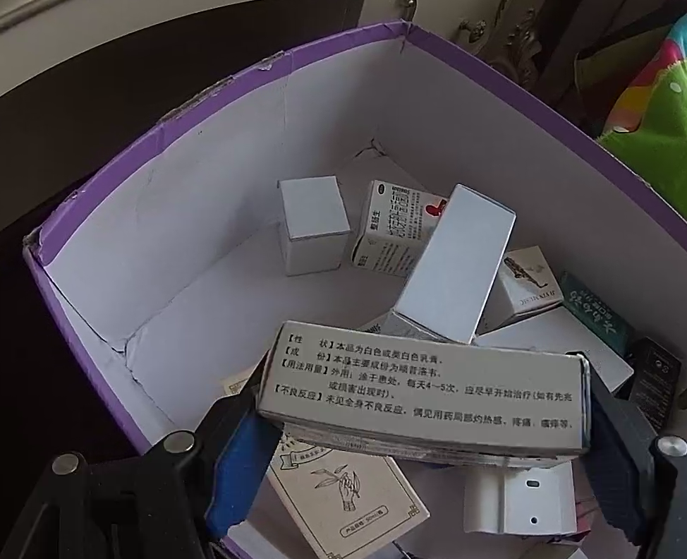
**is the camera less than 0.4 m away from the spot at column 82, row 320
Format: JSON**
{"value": true}

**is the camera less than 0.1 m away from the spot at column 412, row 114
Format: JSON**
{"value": false}

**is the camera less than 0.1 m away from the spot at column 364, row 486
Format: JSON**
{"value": false}

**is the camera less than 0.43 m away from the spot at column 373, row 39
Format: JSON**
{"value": true}

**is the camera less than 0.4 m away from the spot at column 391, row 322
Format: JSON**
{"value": true}

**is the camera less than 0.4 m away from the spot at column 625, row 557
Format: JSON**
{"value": true}

